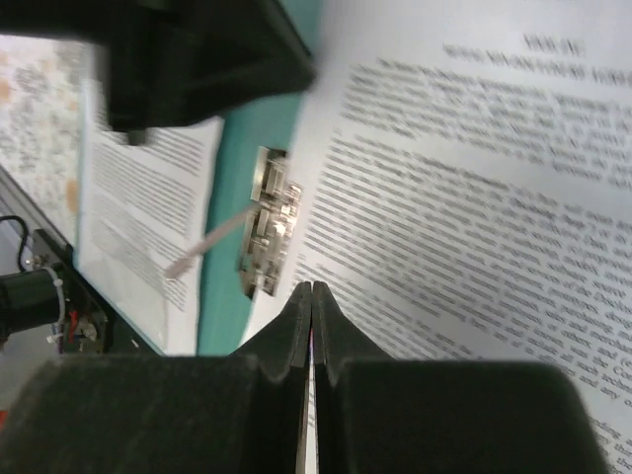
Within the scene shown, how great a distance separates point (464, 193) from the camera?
159mm

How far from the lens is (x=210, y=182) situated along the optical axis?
0.848ft

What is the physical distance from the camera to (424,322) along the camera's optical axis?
0.178m

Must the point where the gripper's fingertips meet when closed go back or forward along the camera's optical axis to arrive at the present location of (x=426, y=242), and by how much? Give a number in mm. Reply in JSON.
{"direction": "forward", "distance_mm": 23}

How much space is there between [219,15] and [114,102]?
1.87 inches

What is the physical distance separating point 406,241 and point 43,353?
570mm

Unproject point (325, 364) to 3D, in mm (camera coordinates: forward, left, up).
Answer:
(72, -2, -23)

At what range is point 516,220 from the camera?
0.149m

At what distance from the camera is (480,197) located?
155mm

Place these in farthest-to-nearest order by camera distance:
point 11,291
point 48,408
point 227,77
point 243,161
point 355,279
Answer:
point 11,291 → point 243,161 → point 355,279 → point 227,77 → point 48,408

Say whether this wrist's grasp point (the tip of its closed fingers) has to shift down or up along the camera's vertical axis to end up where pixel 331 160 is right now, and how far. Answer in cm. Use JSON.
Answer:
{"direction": "up", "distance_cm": 6.0}

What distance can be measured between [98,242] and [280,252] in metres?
0.247

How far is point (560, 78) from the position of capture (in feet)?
0.439

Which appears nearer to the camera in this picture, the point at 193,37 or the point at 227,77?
the point at 193,37

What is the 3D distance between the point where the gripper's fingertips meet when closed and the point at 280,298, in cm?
8.6

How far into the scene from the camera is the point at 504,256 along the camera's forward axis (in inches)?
6.02

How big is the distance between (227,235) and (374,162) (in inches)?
4.62

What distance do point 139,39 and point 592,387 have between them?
0.191 metres

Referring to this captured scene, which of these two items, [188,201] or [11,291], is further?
[11,291]

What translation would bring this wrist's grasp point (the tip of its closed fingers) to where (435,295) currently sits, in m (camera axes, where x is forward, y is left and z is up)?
(0.024, -0.055, -0.005)

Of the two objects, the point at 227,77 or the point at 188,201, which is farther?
the point at 188,201

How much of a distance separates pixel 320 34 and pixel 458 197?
0.106 metres

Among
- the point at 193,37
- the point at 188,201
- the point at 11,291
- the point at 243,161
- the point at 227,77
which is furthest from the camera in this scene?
the point at 11,291

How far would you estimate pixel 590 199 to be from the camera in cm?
13.3

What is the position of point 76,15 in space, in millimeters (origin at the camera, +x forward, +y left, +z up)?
(101, 63, 59)

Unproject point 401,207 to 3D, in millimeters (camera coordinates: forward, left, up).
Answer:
(177, -39, 15)

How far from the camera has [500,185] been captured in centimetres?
15.1
